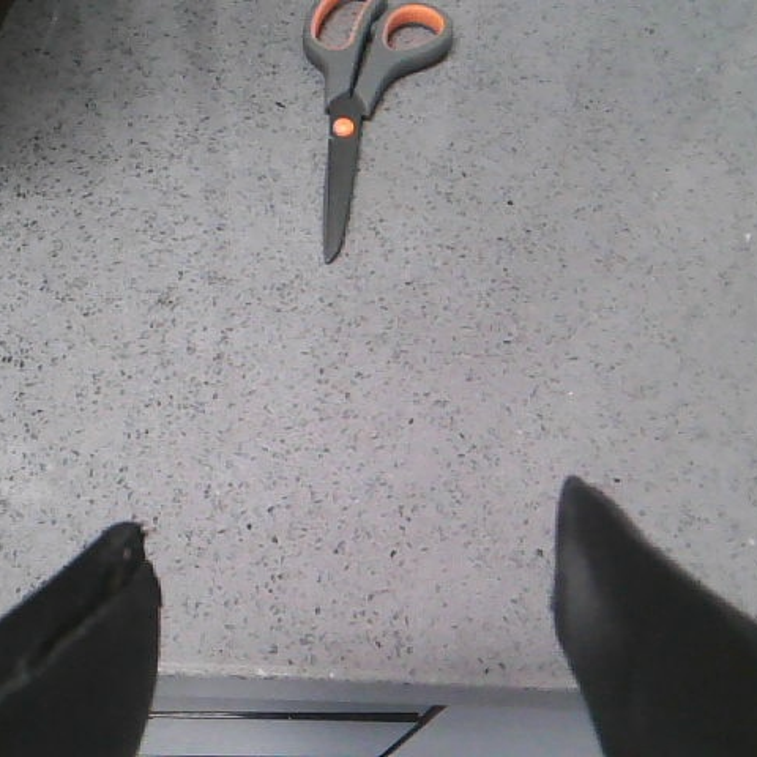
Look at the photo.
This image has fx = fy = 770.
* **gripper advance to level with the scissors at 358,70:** 33.7 centimetres.
